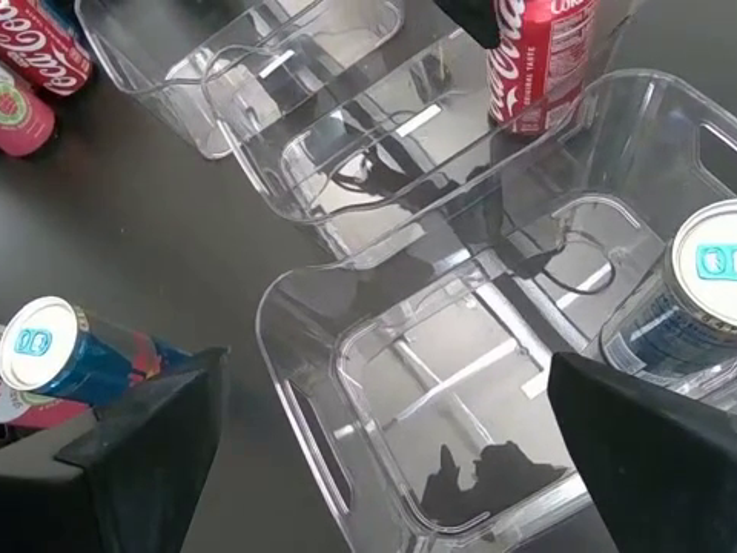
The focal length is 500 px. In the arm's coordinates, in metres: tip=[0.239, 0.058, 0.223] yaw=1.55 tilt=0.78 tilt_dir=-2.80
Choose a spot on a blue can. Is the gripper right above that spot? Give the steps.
Blue can: at (727, 284)
Where the gripper would land: (484, 432)
Gap right in the image ≈ 0.103 m
Gap up in the image ≈ 0.042 m
Image right, in the arm's axes = (cos(yaw), sin(yaw)) = (cos(1.55), sin(1.55)) = (0.021, 1.000)
Image up, in the arm's axes = (-sin(yaw), cos(yaw)) = (-1.000, 0.021)
Move = gap right · image right + gap up · image up = 0.103 · (0.021, 1.000) + 0.042 · (-1.000, 0.021) = (-0.040, 0.104) m
Goal = tip + move = (0.239, 0.058) + (-0.040, 0.104) = (0.199, 0.162) m
Length of the move = √((-0.040)² + 0.104²) = 0.111 m
Lined up (within 0.02 m)? 0.111 ≥ 0.02, so no
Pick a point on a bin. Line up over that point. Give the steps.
Bin: at (465, 392)
Where the gripper would land: (484, 432)
Gap right in the image ≈ -0.009 m
Gap up in the image ≈ 0.026 m
Image right, in the arm's axes = (cos(yaw), sin(yaw)) = (cos(1.55), sin(1.55)) = (0.021, 1.000)
Image up, in the arm's axes = (-sin(yaw), cos(yaw)) = (-1.000, 0.021)
Move = gap right · image right + gap up · image up = -0.009 · (0.021, 1.000) + 0.026 · (-1.000, 0.021) = (-0.026, -0.008) m
Goal = tip + move = (0.239, 0.058) + (-0.026, -0.008) = (0.213, 0.050) m
Length of the move = √((-0.026)² + (-0.008)²) = 0.027 m
Lined up to begin with (within 0.02 m)? 0.027 ≥ 0.02, so no
